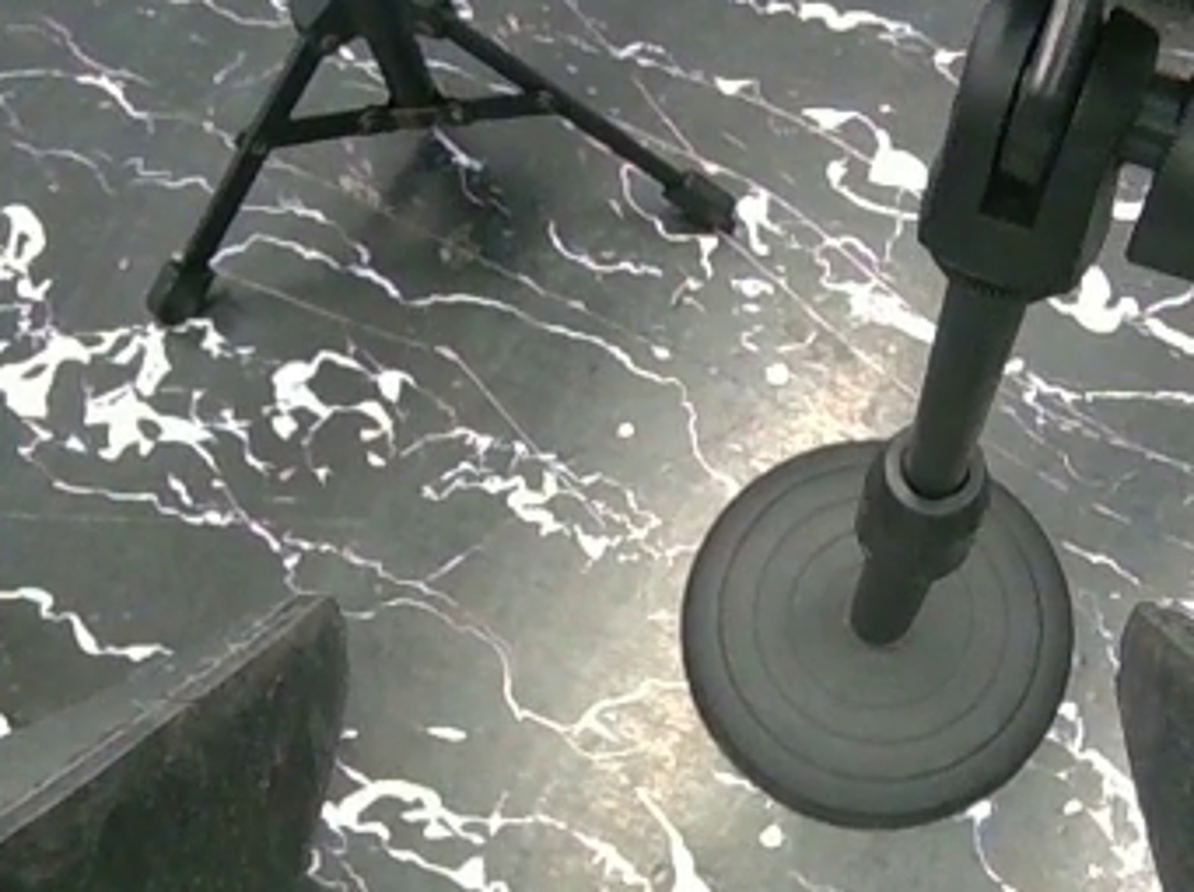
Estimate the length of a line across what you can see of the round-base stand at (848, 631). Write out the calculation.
Physical span ≈ 11.0 cm
Endpoints: (692, 578), (1060, 704)
Span in the image = √((1060 - 692)² + (704 - 578)²) = 389 px
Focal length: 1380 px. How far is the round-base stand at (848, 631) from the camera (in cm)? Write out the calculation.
Depth = focal length · physical span / span in the image = 1380 · 11.0 / 389 = 39.0 cm
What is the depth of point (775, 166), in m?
0.443
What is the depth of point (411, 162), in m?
0.445
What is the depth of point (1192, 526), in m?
0.404
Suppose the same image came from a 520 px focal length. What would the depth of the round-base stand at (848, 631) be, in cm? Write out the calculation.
Depth = focal length · physical span / span in the image = 520 · 11.0 / 389 = 14.7 cm
